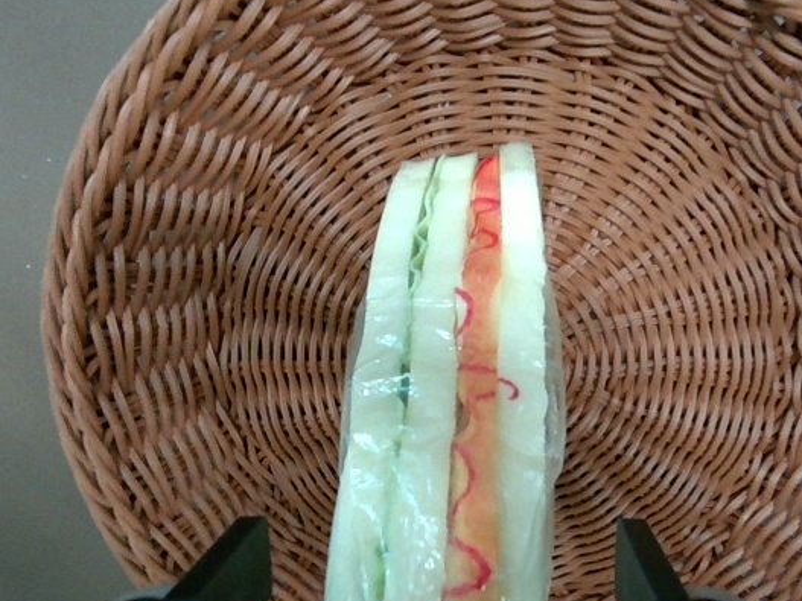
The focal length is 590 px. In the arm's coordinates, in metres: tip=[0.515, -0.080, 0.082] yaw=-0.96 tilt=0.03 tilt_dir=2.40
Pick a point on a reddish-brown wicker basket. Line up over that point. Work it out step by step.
Reddish-brown wicker basket: pixel (731, 271)
Spot straight below the gripper: (447, 528)
Error right in the image ≈ 0.097 m
Error up in the image ≈ 0.066 m
Image right, in the arm's axes = (cos(yaw), sin(yaw)) = (cos(-0.96), sin(-0.96)) = (0.574, -0.819)
Image up, in the arm's axes = (-sin(yaw), cos(yaw)) = (0.819, 0.574)
Move = error right × image right + error up × image up = 0.097 × (0.574, -0.819) + 0.066 × (0.819, 0.574) = (0.110, -0.042) m
Goal = tip + move = (0.515, -0.080) + (0.110, -0.042) = (0.625, -0.122) m
Distance to move = √(0.110² + (-0.042)²) = 0.118 m
Already lined up (within 0.02 m)? 0.118 ≥ 0.02, so no
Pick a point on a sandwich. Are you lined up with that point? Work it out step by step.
Sandwich: pixel (449, 423)
Spot straight below the gripper: (447, 528)
Error right in the image ≈ 0.004 m
Error up in the image ≈ 0.037 m
Image right, in the arm's axes = (cos(yaw), sin(yaw)) = (cos(-0.96), sin(-0.96)) = (0.574, -0.819)
Image up, in the arm's axes = (-sin(yaw), cos(yaw)) = (0.819, 0.574)
Move = error right × image right + error up × image up = 0.004 × (0.574, -0.819) + 0.037 × (0.819, 0.574) = (0.033, 0.018) m
Goal = tip + move = (0.515, -0.080) + (0.033, 0.018) = (0.548, -0.062) m
Distance to move = √(0.033² + 0.018²) = 0.038 m
Lined up (within 0.02 m)? 0.038 ≥ 0.02, so no
